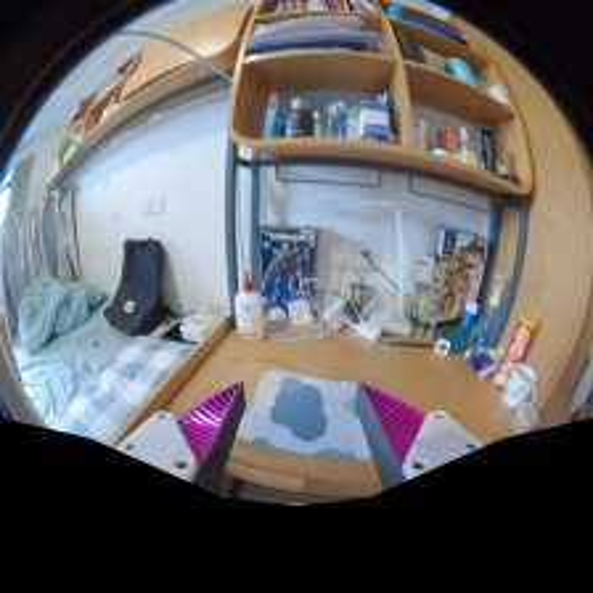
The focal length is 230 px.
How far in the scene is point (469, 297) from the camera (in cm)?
66.5

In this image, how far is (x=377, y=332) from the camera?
2.165 feet

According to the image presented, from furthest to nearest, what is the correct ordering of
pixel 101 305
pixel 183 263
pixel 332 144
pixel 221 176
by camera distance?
pixel 101 305 → pixel 183 263 → pixel 221 176 → pixel 332 144

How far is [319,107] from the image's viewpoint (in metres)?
0.59

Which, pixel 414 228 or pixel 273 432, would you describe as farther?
pixel 414 228

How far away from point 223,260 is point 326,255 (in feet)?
1.41

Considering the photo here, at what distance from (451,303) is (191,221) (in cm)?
108.2

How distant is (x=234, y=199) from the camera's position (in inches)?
23.14

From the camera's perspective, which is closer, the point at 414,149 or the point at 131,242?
the point at 414,149

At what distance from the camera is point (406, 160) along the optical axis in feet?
1.49

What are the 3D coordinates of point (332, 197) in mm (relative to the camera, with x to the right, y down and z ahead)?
(119, -335, 733)

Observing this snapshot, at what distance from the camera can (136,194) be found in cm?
90.6

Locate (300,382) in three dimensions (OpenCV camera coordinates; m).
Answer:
(0.008, 0.206, 0.525)

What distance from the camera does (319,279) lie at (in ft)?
2.79

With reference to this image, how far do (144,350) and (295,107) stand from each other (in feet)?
2.83

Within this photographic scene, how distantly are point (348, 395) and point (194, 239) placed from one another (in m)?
0.86

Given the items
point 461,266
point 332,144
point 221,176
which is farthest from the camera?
point 221,176

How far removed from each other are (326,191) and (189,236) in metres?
0.62

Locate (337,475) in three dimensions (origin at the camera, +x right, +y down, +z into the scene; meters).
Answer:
(0.069, 0.308, 0.302)

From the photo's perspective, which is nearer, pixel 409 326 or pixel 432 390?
pixel 432 390

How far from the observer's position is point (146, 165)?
83.3cm

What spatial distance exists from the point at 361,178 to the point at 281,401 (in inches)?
27.70

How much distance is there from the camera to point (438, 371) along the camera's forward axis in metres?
0.53
